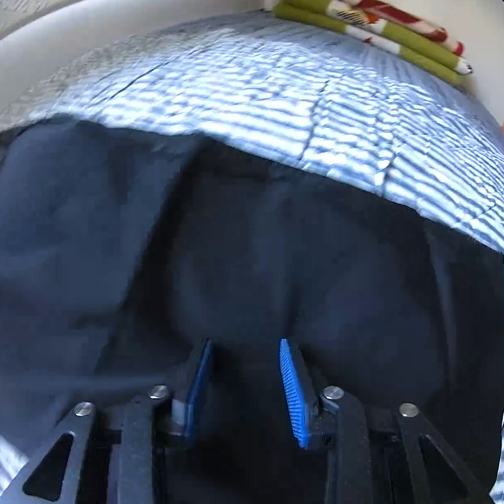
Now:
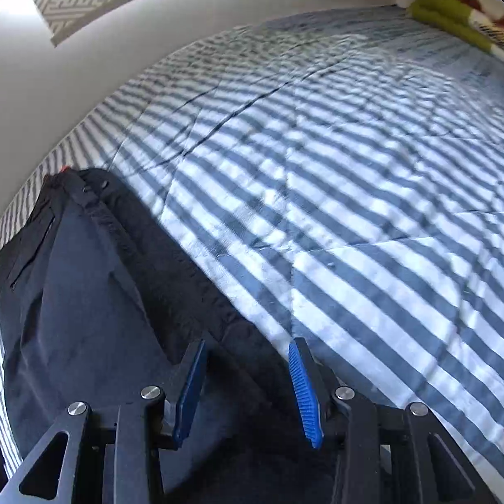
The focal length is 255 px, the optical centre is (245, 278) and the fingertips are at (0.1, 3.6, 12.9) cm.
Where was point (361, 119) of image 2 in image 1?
[229, 66]
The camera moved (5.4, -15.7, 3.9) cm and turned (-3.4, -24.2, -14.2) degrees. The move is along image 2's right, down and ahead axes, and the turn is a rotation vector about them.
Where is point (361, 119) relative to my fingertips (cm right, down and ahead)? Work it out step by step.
Same point in image 1: (229, 66)
Lens distortion: too large to triangulate
Depth by eye ≈ 19.0 cm
Right of the camera ≈ 11.0 cm
Down from the camera ≈ -15.2 cm
Offset = (right, down, depth) - fingertips = (11.0, -15.2, 19.0) - (0.1, 3.6, 12.9) = (10.9, -18.8, 6.1) cm
If I closed now, would that point be between the fingertips? no
